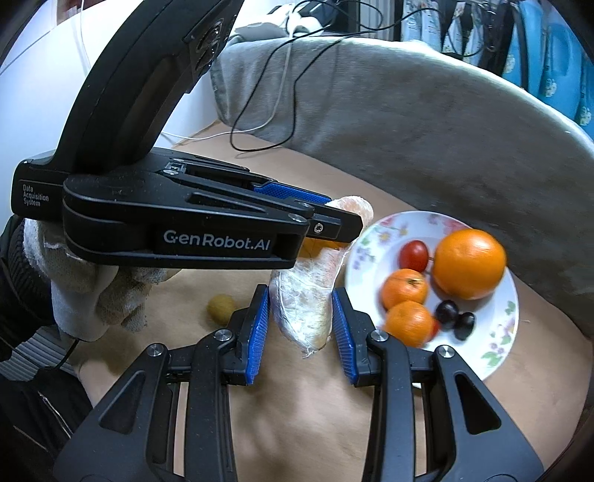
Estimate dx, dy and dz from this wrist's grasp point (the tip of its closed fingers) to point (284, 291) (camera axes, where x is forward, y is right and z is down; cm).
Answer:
(-2.1, -0.8, -0.9)

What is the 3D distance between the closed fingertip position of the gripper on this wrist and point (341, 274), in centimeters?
9.1

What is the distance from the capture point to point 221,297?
0.597 ft

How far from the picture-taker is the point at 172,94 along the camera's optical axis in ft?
0.21

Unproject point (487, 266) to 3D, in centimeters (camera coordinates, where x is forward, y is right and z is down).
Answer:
(13.7, 15.2, 2.6)

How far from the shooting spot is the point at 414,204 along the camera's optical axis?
26.6 cm

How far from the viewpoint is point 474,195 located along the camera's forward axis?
0.633 ft

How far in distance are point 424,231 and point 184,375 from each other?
0.24 metres

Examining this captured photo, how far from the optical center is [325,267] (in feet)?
0.41

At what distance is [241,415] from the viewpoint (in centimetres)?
12.9

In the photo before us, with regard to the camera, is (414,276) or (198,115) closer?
(414,276)

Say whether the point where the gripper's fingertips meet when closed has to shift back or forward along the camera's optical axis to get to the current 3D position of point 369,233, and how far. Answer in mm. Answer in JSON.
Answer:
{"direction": "forward", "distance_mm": 76}

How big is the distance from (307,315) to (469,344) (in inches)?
6.21

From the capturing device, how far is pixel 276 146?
1.236 ft

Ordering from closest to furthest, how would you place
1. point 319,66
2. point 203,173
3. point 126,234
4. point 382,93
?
1. point 126,234
2. point 203,173
3. point 382,93
4. point 319,66

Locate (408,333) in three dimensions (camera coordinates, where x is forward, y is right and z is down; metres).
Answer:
(0.126, 0.071, 0.064)

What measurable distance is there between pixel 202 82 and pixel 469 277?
1.777 feet

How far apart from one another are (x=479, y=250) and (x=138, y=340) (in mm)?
317

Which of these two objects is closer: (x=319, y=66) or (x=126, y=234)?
(x=126, y=234)

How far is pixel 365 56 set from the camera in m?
0.18

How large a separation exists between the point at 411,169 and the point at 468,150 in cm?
7.8

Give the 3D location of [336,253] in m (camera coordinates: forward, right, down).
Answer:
(0.131, 0.022, 0.011)

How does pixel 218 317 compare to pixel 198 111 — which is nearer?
pixel 218 317

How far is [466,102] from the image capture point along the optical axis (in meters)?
0.14

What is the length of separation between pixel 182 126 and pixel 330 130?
326mm

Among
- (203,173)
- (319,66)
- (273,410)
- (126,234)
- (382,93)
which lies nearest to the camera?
(126,234)

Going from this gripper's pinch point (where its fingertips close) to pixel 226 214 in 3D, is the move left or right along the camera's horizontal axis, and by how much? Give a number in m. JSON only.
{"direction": "left", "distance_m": 0.019}
